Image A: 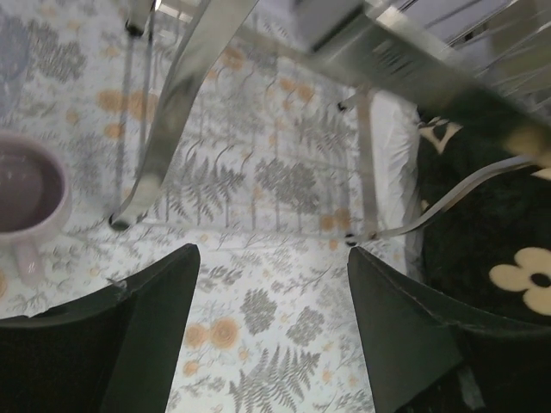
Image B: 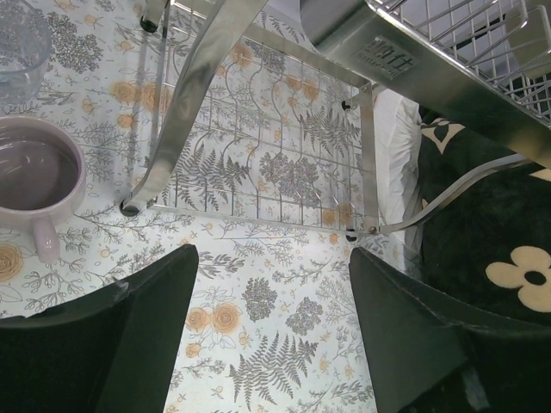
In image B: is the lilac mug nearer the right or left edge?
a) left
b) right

a

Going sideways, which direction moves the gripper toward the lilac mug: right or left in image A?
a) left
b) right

a

